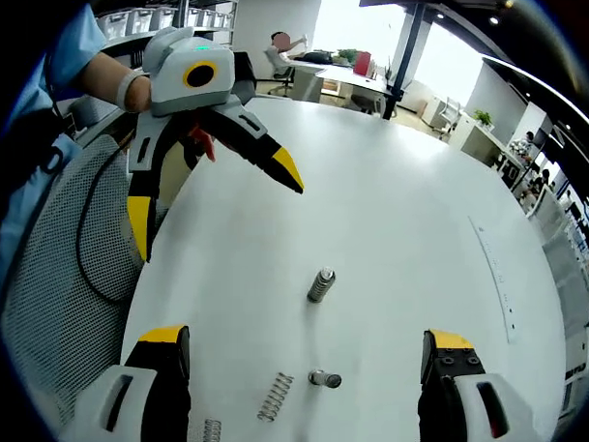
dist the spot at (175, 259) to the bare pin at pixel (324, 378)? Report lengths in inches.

8.0

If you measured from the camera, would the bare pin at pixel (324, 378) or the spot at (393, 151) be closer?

bare pin at pixel (324, 378)

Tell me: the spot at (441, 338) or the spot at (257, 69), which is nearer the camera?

spot at (441, 338)

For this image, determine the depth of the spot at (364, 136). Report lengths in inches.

18.9

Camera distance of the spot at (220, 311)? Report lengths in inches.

7.3

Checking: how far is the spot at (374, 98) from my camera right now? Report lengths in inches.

82.5

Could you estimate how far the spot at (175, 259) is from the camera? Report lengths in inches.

8.4

